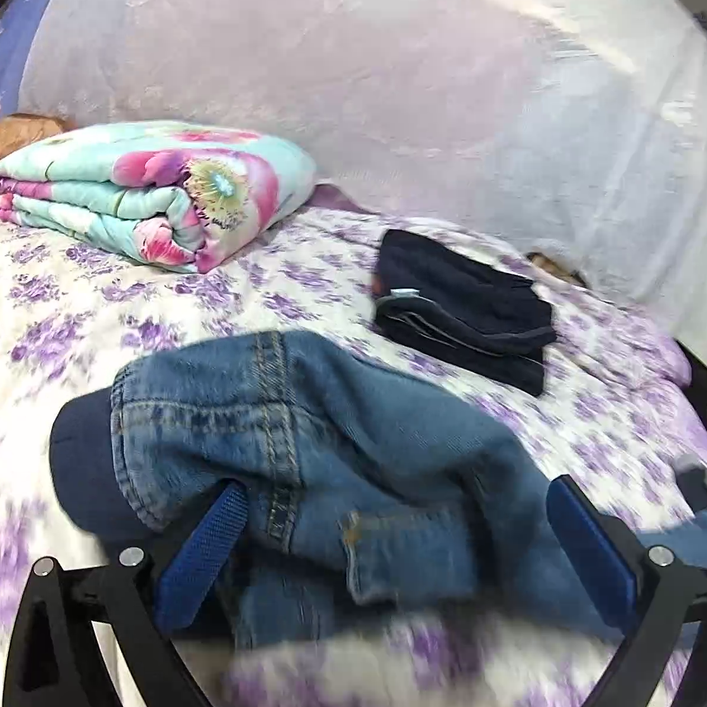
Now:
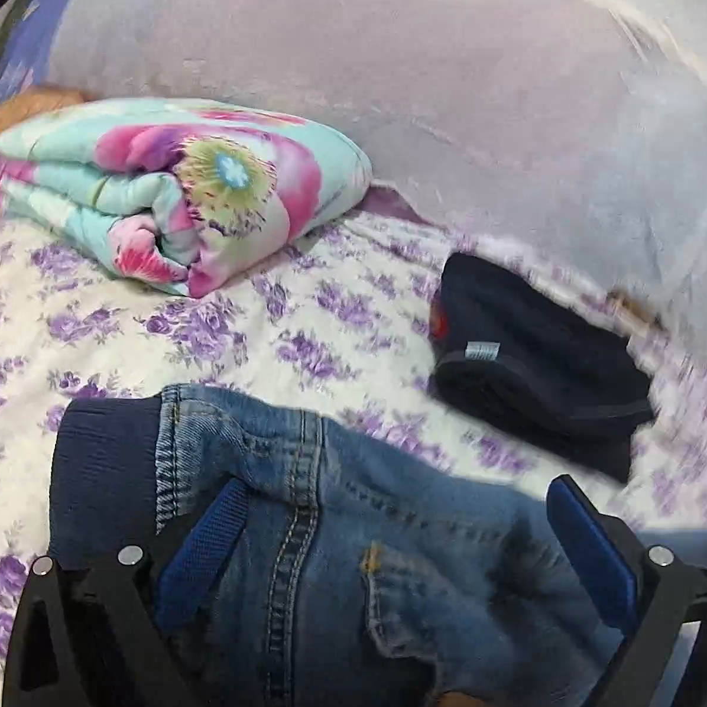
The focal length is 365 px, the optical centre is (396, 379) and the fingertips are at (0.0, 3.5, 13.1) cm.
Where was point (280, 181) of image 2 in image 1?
[252, 188]
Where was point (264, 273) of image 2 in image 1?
[245, 256]
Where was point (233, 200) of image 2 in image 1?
[225, 204]
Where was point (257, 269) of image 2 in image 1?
[240, 253]
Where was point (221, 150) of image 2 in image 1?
[212, 169]
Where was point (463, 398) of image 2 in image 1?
[396, 330]
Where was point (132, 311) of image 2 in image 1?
[161, 282]
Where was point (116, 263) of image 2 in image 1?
[142, 252]
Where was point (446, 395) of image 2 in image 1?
[384, 331]
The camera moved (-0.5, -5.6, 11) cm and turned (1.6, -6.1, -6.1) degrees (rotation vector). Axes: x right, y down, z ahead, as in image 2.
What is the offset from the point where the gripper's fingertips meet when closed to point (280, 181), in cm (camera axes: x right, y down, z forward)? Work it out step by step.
Same point in image 1: (252, 188)
Lens distortion: too large to triangulate
Depth: about 25.7 cm
Right of the camera: about -9.5 cm
Down from the camera: about -16.2 cm
From the fingertips = (right, down, depth) - fingertips = (-9.5, -16.2, 25.7) - (0.0, 3.5, 13.1) = (-9.5, -19.7, 12.6) cm
Between the fingers? no
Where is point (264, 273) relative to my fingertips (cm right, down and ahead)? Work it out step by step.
Same point in image 1: (245, 256)
Lens distortion: too large to triangulate
Depth: about 28.8 cm
Right of the camera: about -11.2 cm
Down from the camera: about -9.0 cm
From the fingertips = (right, down, depth) - fingertips = (-11.2, -9.0, 28.8) - (0.0, 3.5, 13.1) = (-11.2, -12.5, 15.7) cm
Between the fingers? no
